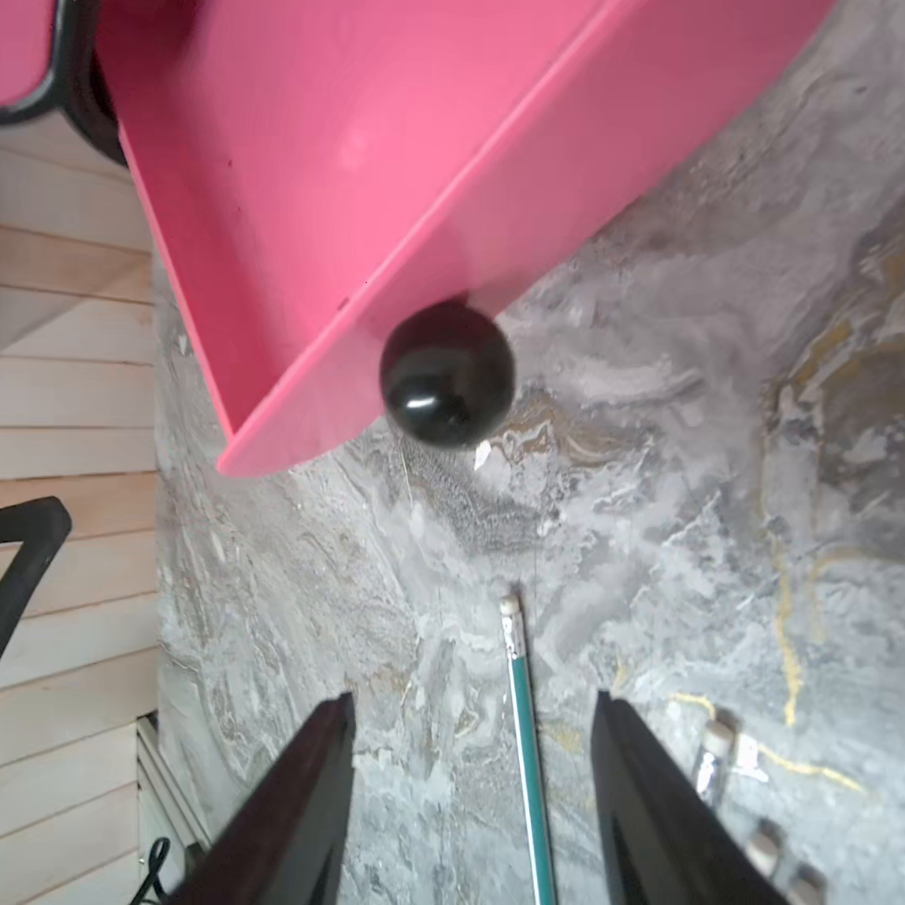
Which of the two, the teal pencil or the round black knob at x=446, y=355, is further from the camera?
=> My answer is the teal pencil.
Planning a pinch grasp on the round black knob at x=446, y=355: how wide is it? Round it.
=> That'd be about 0.03 m.
